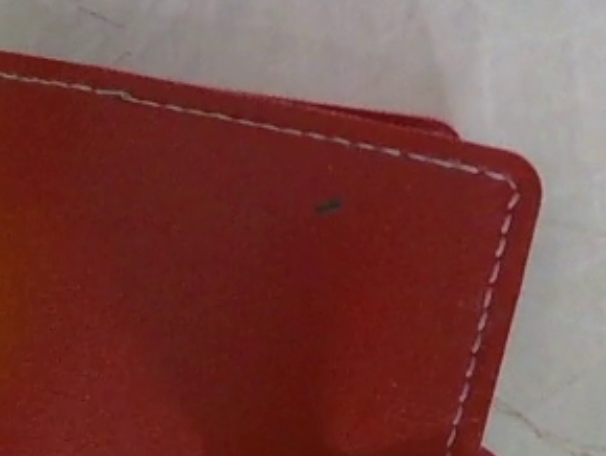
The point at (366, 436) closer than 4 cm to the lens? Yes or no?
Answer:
No
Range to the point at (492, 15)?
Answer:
About 11.3 cm
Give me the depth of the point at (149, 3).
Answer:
About 12.1 cm
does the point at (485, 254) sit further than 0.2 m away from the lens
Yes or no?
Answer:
No
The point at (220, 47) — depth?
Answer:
About 12.0 cm
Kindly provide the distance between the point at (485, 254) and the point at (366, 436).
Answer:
About 2.6 cm
